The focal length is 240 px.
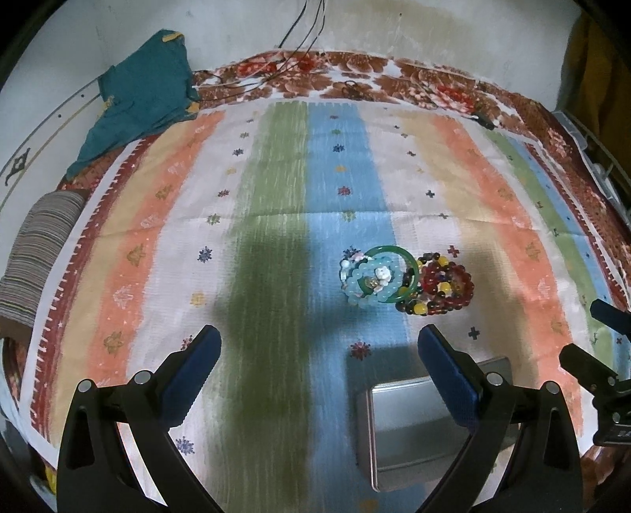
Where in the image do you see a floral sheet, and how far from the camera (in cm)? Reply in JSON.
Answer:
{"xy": [355, 75], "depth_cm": 60.8}

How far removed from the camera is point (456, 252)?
0.976ft

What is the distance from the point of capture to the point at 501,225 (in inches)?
12.86

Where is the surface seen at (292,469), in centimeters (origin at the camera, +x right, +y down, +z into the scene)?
(-2.6, 19.6, 16.5)

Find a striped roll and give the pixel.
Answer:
(36, 245)

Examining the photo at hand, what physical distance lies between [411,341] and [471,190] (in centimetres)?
30.6

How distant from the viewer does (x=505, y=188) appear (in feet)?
1.259

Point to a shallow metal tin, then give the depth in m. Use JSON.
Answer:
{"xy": [410, 434], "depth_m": 0.185}

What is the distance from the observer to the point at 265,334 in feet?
0.794

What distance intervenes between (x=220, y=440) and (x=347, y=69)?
955 mm

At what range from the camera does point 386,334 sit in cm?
24.8

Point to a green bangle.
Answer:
[391,250]

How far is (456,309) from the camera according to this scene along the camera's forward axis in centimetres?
25.7

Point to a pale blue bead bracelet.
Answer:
(357, 284)

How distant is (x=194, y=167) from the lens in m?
0.390

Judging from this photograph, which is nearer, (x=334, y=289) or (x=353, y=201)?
(x=334, y=289)

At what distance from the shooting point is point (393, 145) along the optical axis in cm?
42.7

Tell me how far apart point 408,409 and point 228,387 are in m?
0.183

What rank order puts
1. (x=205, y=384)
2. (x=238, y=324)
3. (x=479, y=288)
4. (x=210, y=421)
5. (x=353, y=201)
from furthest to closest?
1. (x=353, y=201)
2. (x=479, y=288)
3. (x=238, y=324)
4. (x=205, y=384)
5. (x=210, y=421)

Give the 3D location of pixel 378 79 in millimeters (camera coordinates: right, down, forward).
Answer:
(189, -580, 601)

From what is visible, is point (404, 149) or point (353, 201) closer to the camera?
point (353, 201)

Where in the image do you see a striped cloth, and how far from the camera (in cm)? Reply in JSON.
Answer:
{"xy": [276, 237], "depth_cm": 30.8}

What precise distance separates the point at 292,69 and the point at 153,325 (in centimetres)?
84.1
